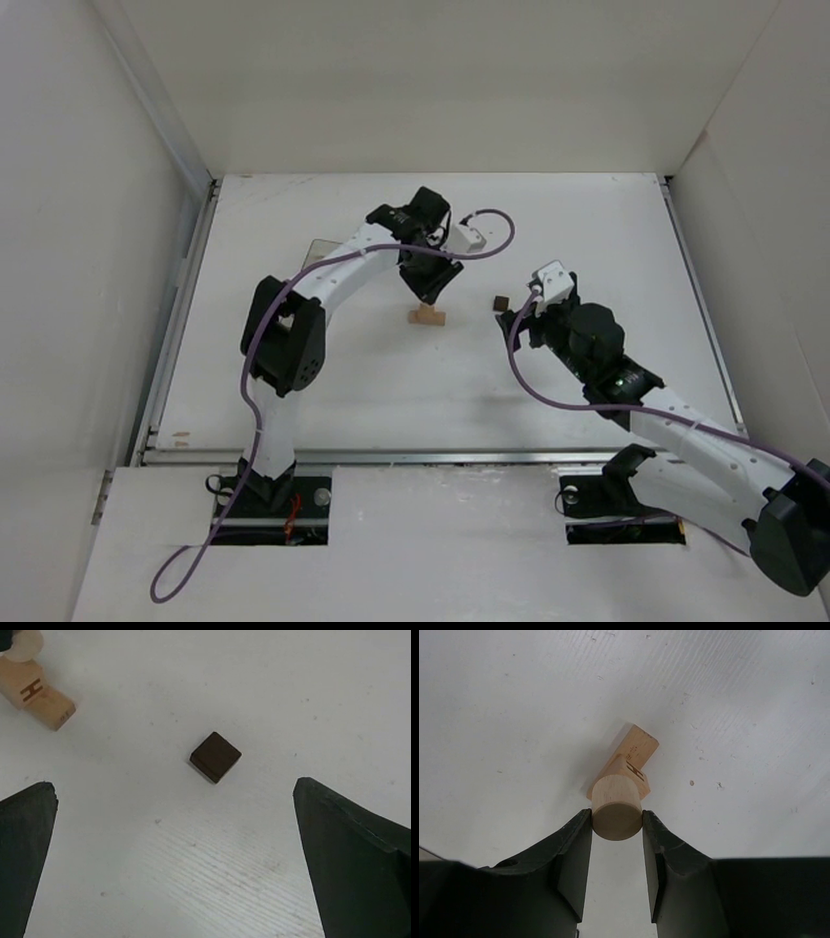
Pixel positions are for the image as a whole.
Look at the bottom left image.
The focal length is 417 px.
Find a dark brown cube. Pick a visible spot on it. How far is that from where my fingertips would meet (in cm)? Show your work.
Where the fingertips would meet: pixel (174, 789), depth ≈ 14.9 cm
Dark brown cube: pixel (214, 756), depth ≈ 32.8 cm
Forward = object depth − fingertip depth = 32.8 − 14.9 = 17.9 cm
Right of the fingertips ≈ 2.5 cm
Down from the fingertips ≈ -0.2 cm
Total distance = √(forward² + right² + down²) = √(17.9² + 2.5² + (-0.2)²) = 18.1 cm
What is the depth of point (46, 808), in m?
0.14
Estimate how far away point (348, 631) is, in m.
0.42
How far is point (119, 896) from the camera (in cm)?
28.6
